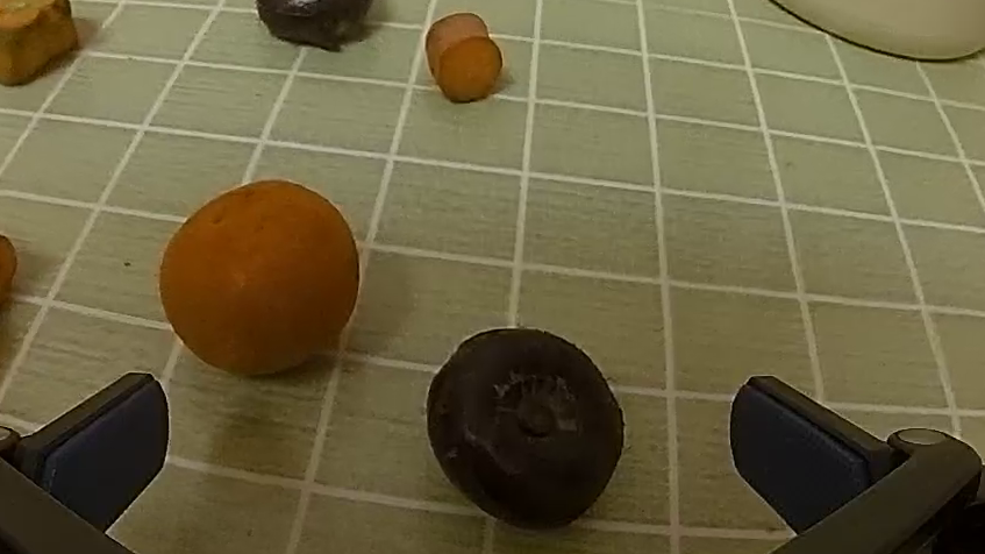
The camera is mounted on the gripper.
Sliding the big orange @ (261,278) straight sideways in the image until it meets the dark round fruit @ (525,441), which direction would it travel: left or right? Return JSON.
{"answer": "right"}
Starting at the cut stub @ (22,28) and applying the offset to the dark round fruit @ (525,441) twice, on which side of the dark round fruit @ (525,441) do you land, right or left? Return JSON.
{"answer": "right"}
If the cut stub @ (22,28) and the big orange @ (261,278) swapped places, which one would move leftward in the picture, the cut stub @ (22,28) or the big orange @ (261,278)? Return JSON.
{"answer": "the big orange"}
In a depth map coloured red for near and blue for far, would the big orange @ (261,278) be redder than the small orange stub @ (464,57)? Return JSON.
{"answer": "yes"}
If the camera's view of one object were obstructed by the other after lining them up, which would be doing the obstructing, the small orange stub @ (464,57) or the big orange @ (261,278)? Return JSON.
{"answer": "the big orange"}
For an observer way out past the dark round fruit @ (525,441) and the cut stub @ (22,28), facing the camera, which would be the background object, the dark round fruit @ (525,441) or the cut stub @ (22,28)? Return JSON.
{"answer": "the dark round fruit"}
